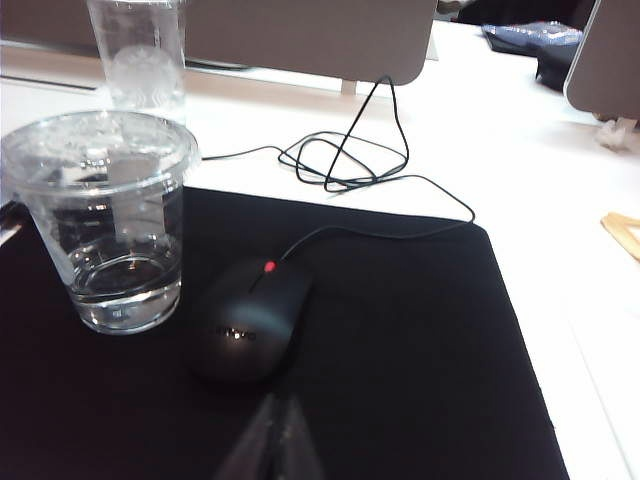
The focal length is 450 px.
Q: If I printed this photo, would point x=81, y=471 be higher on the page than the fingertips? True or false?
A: False.
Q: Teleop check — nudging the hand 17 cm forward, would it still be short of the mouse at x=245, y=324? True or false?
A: False.
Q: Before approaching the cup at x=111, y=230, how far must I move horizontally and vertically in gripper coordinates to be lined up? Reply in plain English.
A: In the tool frame, pointing the fingers straight at the cup at x=111, y=230 calls for a shift of 10 cm left and 3 cm down.
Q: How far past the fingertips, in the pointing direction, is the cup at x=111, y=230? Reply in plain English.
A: It's 12 cm.
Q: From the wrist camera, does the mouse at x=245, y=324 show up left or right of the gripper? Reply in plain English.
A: Left.
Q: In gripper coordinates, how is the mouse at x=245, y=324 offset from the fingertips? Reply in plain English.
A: Shift 4 cm left, 9 cm down and 12 cm forward.
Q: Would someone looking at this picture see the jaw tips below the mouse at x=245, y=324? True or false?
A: True.
